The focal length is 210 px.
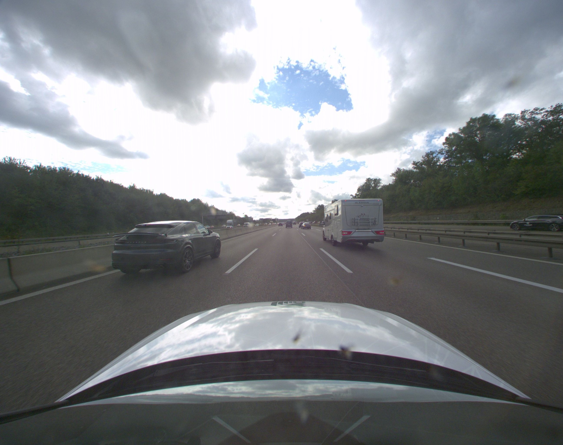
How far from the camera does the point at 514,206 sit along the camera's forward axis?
26.9m

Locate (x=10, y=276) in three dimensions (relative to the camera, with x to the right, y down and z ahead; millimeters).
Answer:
(-6539, 1295, 5001)

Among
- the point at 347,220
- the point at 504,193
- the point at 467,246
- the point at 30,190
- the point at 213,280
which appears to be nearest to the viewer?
the point at 213,280

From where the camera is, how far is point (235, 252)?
427 inches

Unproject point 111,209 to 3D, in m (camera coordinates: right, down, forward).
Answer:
(-48.00, -3.21, 58.27)

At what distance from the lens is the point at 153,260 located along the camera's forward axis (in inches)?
198

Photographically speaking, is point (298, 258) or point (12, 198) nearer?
point (298, 258)

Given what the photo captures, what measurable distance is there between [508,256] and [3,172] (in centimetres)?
7622

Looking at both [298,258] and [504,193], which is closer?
[298,258]

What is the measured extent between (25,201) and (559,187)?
3293 inches

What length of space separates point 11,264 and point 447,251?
1524 centimetres

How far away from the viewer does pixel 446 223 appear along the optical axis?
3701cm

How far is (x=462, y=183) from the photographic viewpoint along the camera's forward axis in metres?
36.0

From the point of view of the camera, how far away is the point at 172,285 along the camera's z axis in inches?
207

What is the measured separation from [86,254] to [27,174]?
64.4m

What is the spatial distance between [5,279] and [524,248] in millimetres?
19612

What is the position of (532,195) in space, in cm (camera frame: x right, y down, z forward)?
(3030, -317, 2584)

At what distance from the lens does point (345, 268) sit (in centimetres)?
680

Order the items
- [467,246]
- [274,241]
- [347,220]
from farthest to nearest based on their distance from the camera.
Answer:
1. [274,241]
2. [467,246]
3. [347,220]

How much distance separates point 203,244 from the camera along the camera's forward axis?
26.5ft

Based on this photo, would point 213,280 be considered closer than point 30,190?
Yes

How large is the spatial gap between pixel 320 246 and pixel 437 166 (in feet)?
186

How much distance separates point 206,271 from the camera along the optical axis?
269 inches
